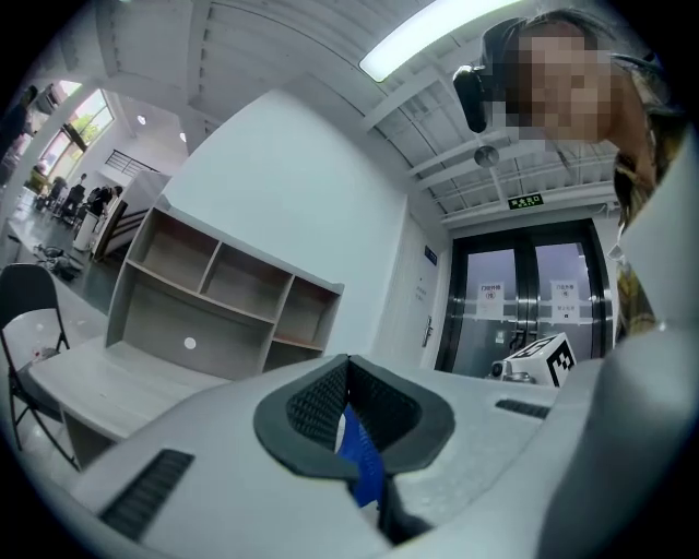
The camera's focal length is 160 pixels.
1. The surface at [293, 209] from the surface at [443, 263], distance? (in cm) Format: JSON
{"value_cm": 190.2}
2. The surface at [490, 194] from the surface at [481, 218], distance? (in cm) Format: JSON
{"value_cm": 32.5}
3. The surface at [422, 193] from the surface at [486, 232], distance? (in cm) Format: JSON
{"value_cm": 107.3}
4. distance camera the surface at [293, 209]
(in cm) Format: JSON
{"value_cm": 81.8}
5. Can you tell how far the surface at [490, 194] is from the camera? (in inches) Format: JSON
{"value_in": 59.5}
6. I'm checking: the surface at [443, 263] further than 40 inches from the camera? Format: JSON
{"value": true}
